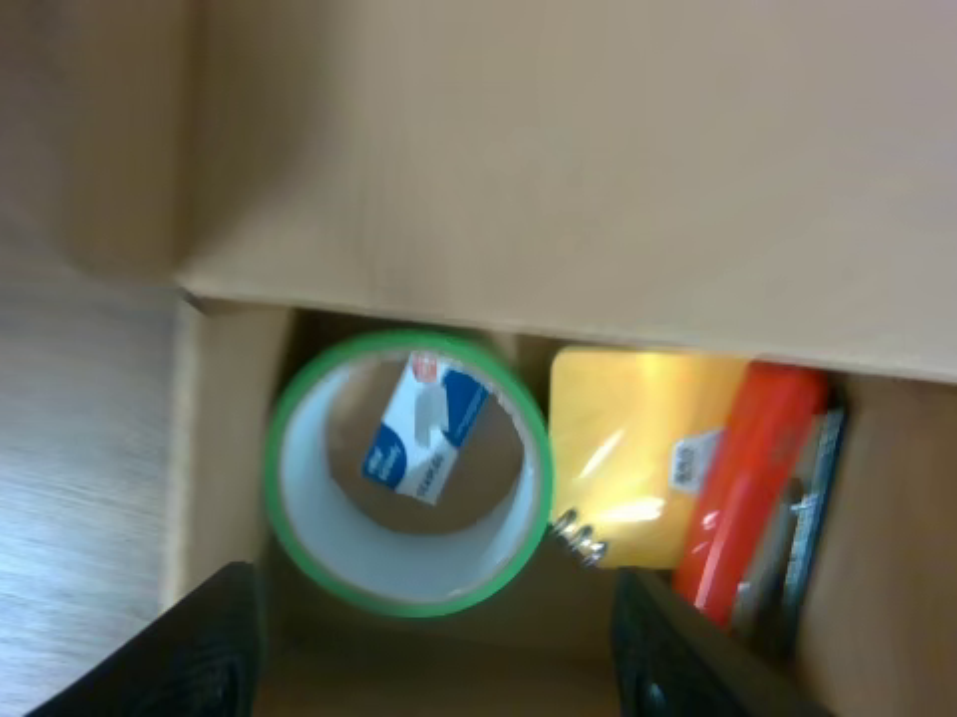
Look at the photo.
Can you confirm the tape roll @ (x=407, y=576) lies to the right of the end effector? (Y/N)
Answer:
N
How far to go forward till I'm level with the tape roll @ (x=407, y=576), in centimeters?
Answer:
Looks like 9.1 centimeters.
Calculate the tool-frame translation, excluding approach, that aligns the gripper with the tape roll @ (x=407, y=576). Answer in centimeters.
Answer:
Move the gripper 1.1 centimeters left and 8.3 centimeters down.
